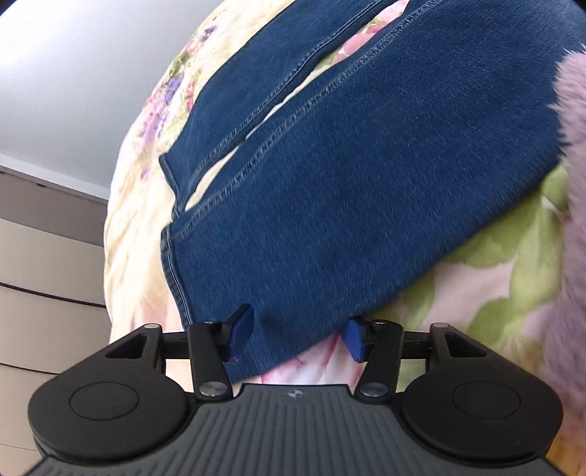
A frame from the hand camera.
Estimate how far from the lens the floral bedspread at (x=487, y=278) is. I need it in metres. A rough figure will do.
0.10 m
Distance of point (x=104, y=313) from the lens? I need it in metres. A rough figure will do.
1.27 m
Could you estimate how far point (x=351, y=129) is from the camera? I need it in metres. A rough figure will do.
0.16 m
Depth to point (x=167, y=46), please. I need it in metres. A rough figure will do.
1.42 m
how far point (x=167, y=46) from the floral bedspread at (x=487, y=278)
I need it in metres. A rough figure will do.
2.19 m
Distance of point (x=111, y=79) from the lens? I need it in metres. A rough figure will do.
1.45 m
